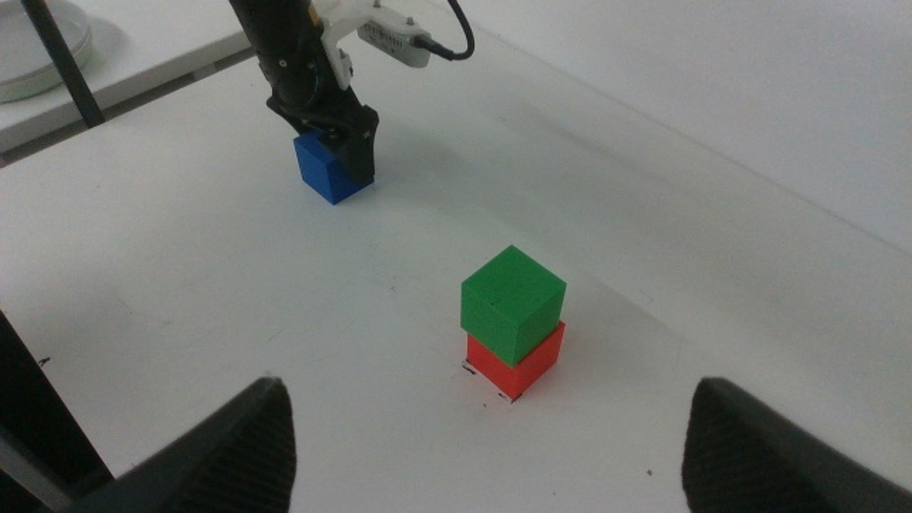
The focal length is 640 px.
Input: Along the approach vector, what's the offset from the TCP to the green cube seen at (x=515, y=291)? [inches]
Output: About 11.2 in
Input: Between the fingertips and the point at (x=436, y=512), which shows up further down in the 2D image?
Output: The point at (x=436, y=512)
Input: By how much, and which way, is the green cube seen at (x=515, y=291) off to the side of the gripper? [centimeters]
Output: 3.2 cm to the right
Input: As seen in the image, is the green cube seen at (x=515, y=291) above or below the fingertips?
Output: Above
